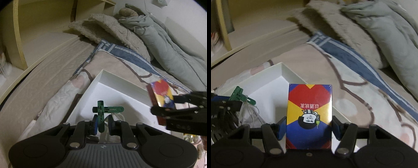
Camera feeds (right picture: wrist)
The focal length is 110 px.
How far is the card box at column 309, row 115 from me, looking through this camera?
A. 2.6 in
B. 5.0 in
Answer: B. 5.0 in
distance from camera to point column 281, row 21?
A. 22.0 in
B. 13.8 in
Answer: A. 22.0 in
Tell me the distance from the viewpoint to point column 232, row 109.
A. 5.8 in
B. 2.8 in
Answer: A. 5.8 in
Find the distance between point column 267, row 28 and the camera.
A. 19.2 in
B. 40.5 in
Answer: A. 19.2 in
Need depth of point column 254, row 85 from the camera.
A. 10.3 in
B. 5.4 in
Answer: A. 10.3 in
What is the distance between point column 267, row 28 and the card box at column 309, row 115, measured point to point?
A. 36.5 in
B. 20.9 in
C. 111.9 in
D. 63.9 in
Answer: B. 20.9 in
In the actual world, point column 381, row 43 is how far from point column 257, row 54?
A. 18.8 in
B. 10.6 in
Answer: A. 18.8 in
